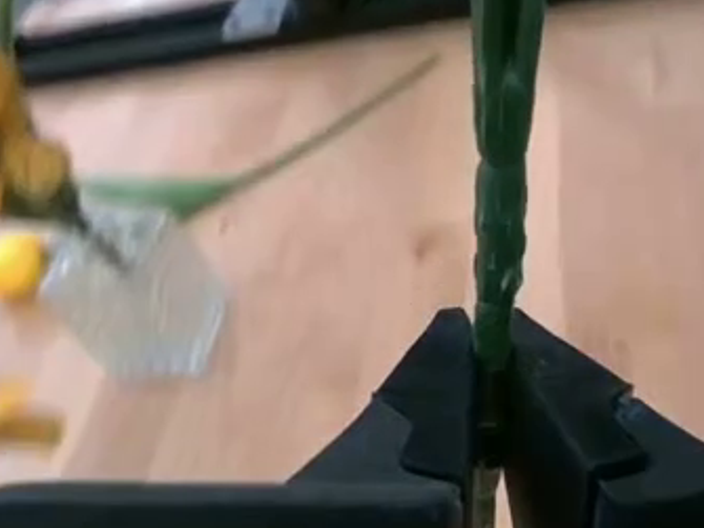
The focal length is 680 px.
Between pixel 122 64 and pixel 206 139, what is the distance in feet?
0.533

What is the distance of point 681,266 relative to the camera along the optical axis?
0.304 meters

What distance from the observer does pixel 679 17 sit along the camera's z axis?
0.432 meters

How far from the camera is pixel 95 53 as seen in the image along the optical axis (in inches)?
24.44

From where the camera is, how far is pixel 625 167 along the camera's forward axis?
0.356 metres

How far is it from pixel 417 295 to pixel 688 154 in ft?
0.540

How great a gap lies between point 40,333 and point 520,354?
1.259 feet

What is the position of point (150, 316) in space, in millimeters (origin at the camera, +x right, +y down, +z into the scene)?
(-93, 24, 329)

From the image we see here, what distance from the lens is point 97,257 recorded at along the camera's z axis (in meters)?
0.317

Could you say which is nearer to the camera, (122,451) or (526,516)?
(526,516)

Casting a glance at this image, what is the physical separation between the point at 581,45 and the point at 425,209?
17.3 centimetres

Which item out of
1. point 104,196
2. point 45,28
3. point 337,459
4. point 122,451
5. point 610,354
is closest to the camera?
point 337,459

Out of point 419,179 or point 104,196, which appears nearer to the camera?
point 419,179

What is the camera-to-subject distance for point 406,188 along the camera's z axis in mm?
398

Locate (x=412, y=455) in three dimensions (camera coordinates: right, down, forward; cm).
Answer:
(0.6, 1.8, 6.3)

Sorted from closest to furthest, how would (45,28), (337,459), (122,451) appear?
1. (337,459)
2. (122,451)
3. (45,28)

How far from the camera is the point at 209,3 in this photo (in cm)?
60.7

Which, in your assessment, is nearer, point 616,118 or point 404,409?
point 404,409

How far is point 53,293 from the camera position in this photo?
0.313 meters

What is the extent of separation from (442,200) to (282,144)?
13.7 centimetres

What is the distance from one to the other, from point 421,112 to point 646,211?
0.555 ft

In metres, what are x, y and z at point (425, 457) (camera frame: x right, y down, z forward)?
(0.007, 0.018, 0.063)

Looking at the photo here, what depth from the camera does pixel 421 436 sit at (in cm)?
6.7
